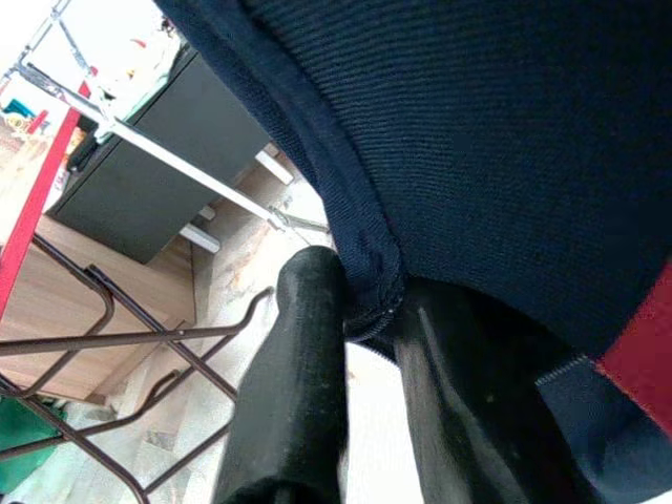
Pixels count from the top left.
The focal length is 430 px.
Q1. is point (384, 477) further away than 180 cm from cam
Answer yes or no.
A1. no

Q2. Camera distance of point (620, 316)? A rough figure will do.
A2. about 6 cm

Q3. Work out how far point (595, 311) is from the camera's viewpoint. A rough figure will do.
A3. about 6 cm

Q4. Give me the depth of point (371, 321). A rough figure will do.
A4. about 9 cm

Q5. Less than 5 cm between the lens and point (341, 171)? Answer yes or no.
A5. no

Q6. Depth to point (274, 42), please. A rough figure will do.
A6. about 7 cm

